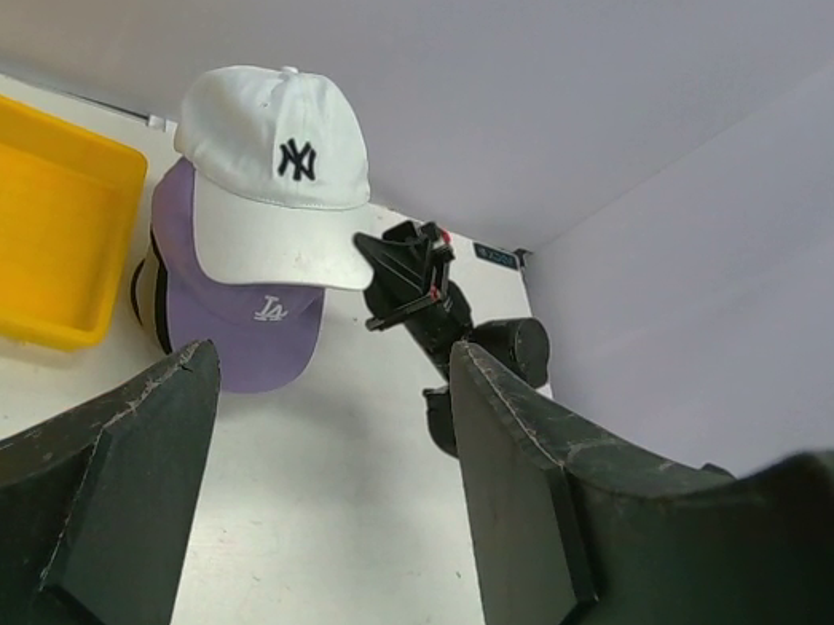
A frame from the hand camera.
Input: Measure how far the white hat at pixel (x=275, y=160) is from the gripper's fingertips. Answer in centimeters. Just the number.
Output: 39.4
